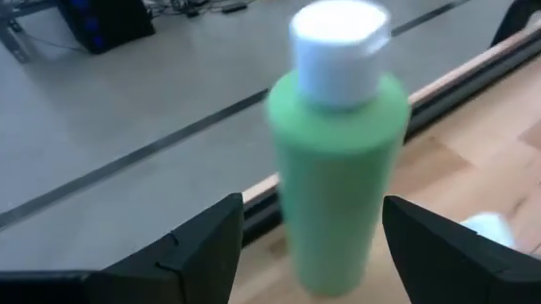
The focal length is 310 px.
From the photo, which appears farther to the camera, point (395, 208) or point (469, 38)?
point (469, 38)

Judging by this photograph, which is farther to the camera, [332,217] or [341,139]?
[332,217]

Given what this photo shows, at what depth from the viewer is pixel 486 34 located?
1869 millimetres

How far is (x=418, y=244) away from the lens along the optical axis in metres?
0.082

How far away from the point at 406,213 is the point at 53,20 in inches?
133.18

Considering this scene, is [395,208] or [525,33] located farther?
[525,33]

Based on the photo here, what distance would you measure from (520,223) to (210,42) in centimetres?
223.0

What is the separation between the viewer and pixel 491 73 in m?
0.297

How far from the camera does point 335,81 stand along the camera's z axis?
90 mm

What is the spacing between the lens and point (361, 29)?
0.085m

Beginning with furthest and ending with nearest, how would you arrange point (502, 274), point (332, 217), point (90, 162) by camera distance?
point (90, 162) > point (332, 217) > point (502, 274)

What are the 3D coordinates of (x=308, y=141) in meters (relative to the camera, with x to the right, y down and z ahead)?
(0.012, -0.003, 0.098)

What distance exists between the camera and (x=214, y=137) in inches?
61.25

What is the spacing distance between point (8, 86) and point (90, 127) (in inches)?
35.46

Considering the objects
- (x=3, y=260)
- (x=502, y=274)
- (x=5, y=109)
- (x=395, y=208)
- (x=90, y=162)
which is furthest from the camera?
(x=5, y=109)

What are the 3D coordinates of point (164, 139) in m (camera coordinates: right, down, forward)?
(-0.531, -0.065, 1.588)

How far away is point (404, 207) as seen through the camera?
9.2cm

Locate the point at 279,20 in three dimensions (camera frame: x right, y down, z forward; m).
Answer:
(0.069, -0.971, 2.301)

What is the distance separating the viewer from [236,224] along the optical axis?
0.312 feet

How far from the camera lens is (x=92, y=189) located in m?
1.422

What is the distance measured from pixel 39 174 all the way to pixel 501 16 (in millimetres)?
2852

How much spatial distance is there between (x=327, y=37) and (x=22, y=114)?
7.653 ft

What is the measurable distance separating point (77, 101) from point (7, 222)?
0.818 meters
